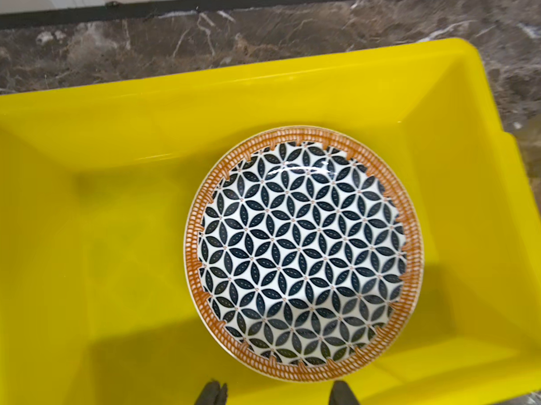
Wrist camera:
Q1. Answer right or left: which side of the gripper is the black-white geometric plate seen at (302, 250) on in the image?
A1. Right.

Q2. Is the yellow plastic bin seen at (176, 85) more than 10 cm distant from the gripper fingertips along a straight line?
A2. Yes.

Q3. With the black-white geometric plate seen at (302, 250) as the fixed target, is the yellow plastic bin seen at (176, 85) moved down or up in the image?
A3. Down.

